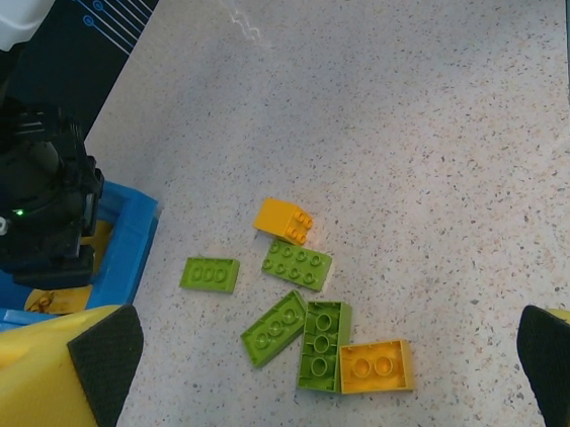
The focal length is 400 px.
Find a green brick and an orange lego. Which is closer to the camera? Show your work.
Green brick: at (279, 325), depth ≈ 33.5 cm
Orange lego: at (375, 366), depth ≈ 27.1 cm
Comparison: 27.1 < 33.5
Answer: orange lego
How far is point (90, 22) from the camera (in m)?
0.682
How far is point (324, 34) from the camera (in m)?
0.500
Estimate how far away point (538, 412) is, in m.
0.238
